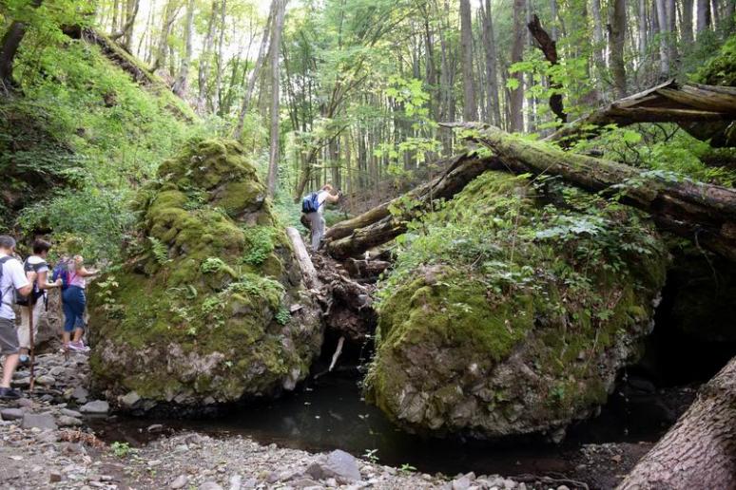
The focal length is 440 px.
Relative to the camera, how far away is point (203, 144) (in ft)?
26.7

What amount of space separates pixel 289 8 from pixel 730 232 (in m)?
23.2

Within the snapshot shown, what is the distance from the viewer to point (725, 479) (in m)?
3.04

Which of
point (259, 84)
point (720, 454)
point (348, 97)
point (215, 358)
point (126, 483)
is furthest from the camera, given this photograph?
point (259, 84)

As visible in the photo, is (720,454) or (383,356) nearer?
(720,454)

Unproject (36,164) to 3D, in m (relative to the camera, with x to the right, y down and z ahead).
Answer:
(-6.98, -1.69, 9.27)

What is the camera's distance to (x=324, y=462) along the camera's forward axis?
4281mm

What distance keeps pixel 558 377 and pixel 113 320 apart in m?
5.94

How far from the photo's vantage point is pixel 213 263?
671 cm

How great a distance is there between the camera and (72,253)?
8039 millimetres

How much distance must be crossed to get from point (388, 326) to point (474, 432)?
150 centimetres

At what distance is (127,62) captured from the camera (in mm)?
17703

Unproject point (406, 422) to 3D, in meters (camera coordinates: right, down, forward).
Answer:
(0.40, 1.86, 4.62)

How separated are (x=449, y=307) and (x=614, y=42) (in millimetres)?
8074

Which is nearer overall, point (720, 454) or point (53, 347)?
point (720, 454)

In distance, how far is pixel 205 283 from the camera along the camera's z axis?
6.64 m

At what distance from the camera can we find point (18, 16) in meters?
8.30

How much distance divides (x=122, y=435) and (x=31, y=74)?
1006cm

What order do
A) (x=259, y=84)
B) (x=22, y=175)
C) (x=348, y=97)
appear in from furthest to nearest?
(x=259, y=84), (x=348, y=97), (x=22, y=175)

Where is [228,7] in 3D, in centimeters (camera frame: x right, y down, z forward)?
(-798, -1365, 2519)

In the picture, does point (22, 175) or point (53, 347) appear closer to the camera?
point (53, 347)

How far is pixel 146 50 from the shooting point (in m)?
25.4

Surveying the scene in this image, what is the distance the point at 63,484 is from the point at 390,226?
684cm
